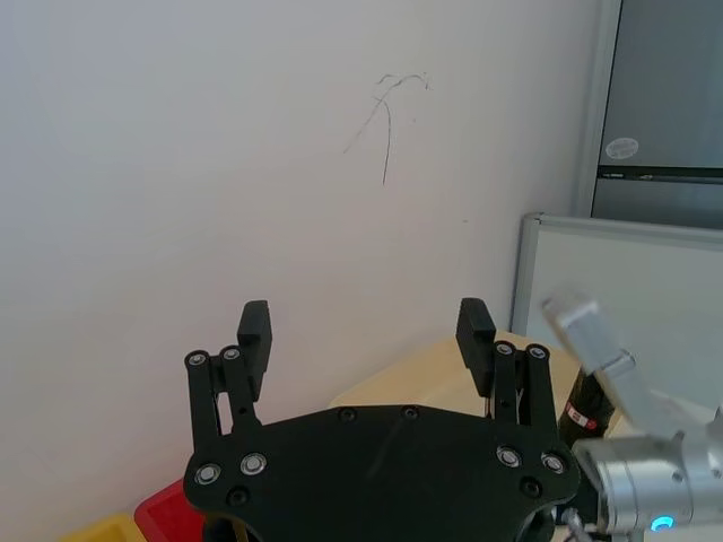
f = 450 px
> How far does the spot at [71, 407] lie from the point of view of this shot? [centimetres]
I'd say 37.7 cm.
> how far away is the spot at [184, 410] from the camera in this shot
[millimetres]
Close to 452 mm.
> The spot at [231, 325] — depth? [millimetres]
Close to 471 mm.
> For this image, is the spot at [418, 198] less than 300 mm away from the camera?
No.
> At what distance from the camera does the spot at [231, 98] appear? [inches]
Estimated at 16.7 in.
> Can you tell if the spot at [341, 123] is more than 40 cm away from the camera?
Yes.
